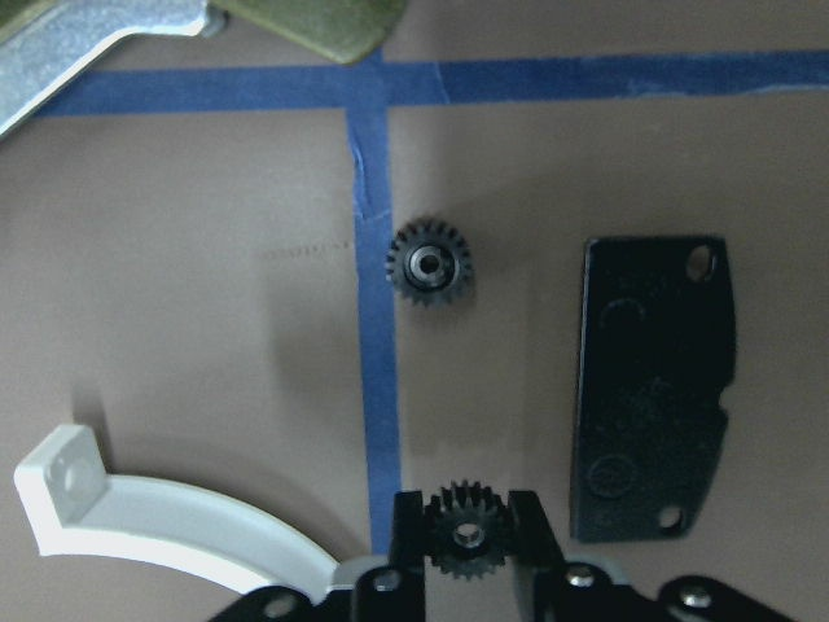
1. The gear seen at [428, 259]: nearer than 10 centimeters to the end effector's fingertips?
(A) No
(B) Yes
B
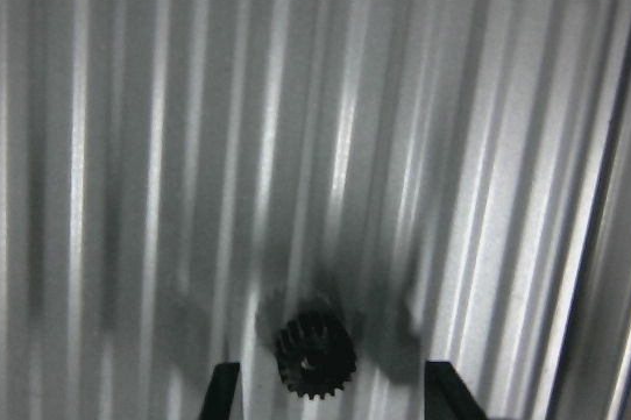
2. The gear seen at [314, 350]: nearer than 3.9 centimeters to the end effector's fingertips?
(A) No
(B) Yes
B
